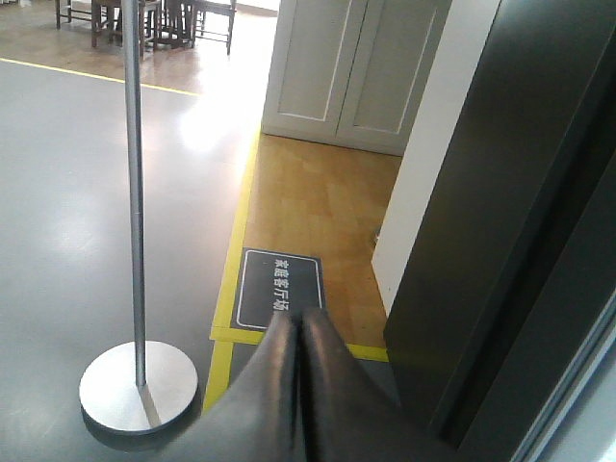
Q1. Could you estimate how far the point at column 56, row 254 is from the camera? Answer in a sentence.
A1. I'd say 1.69 metres.

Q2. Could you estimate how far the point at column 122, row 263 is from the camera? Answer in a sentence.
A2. I'd say 1.70 metres.

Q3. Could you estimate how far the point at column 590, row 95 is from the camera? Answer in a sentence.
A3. I'd say 0.32 metres.

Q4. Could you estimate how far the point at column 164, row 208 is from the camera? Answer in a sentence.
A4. I'd say 2.10 metres.

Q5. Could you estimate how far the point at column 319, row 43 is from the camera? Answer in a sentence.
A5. I'd say 2.91 metres.

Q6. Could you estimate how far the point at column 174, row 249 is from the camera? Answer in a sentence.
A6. I'd say 1.83 metres.

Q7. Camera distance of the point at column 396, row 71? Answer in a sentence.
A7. Its depth is about 3.00 metres.

